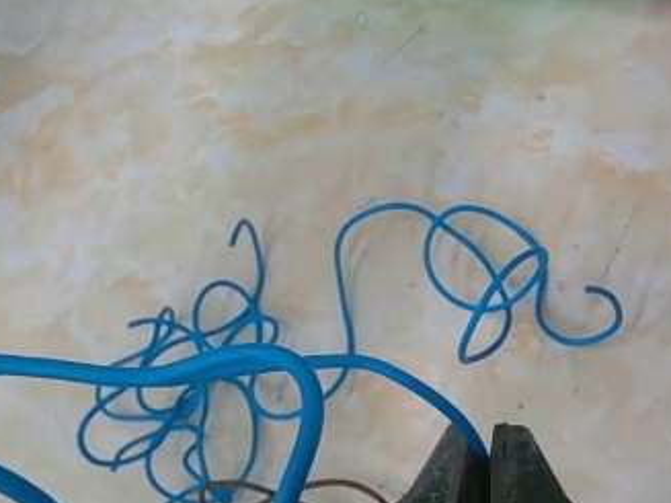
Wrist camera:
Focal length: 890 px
the surface at (x=294, y=343) camera depth = 0.29 metres
camera proximity the surface at (x=667, y=130) vs the surface at (x=335, y=370) = the surface at (x=667, y=130)
3D dist the surface at (x=667, y=130) to the surface at (x=335, y=370) = 0.12 metres
